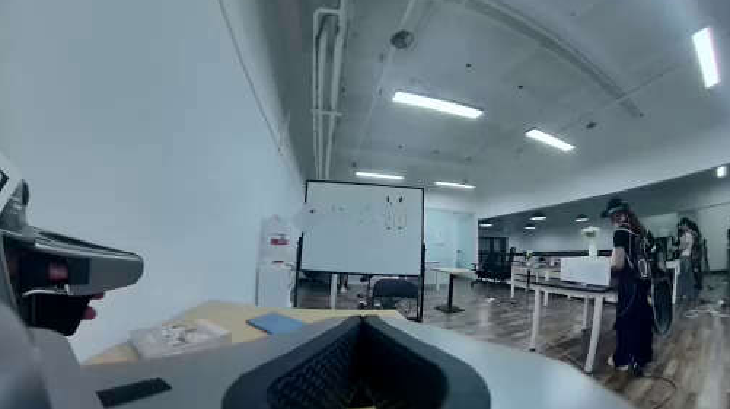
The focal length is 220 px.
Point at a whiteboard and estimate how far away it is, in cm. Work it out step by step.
Position in the image: (365, 230)
Edges: (298, 225), (421, 231)
Size in the image = √((421 - 298)² + (231 - 225)²) = 123 px
True size ≈ 119.4 cm
Distance = focal length · true size / size in the image = 220 · 119.4 / 123 = 213.6 cm
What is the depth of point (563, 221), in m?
4.359
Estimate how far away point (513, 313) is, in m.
3.104
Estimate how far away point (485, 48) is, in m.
2.208
